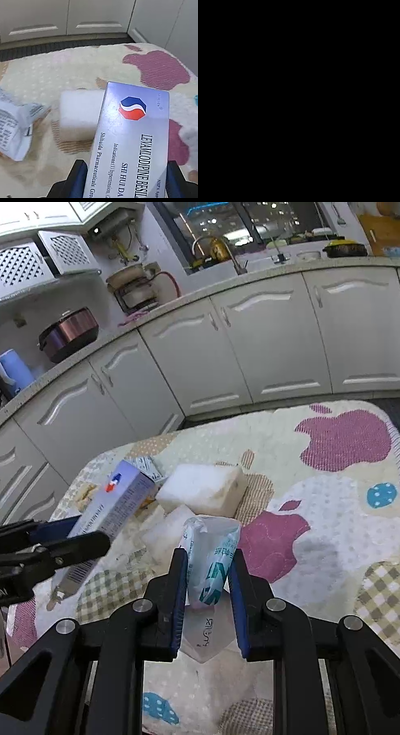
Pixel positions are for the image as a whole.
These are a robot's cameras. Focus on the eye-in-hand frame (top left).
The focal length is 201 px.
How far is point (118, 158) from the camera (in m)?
0.113
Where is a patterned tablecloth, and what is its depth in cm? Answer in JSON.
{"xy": [31, 75], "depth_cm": 28.6}
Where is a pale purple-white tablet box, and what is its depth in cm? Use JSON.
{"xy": [128, 175], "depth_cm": 10.8}
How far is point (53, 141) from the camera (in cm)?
22.4
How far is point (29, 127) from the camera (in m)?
0.184
